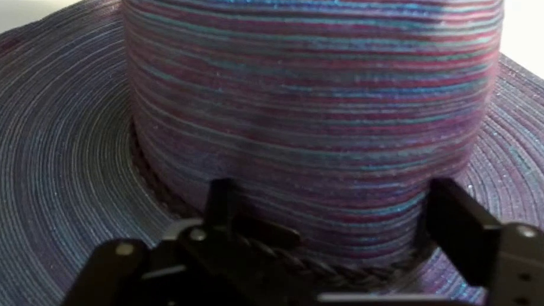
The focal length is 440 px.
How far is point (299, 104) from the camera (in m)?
0.135
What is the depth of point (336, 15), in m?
0.125
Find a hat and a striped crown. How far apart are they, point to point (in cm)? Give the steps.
Hat: pixel (284, 66), depth: about 13.1 cm
Striped crown: pixel (313, 40), depth: about 12.7 cm
Offset in the image plane: about 1.1 cm
Depth offset = 13.1 - 12.7 = 0.4 cm
Distance = sqrt(offset in the image plane^2 + depth offset^2) = sqrt(1.1^2 + 0.4^2) = 1.2 cm
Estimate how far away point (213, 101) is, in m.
0.147
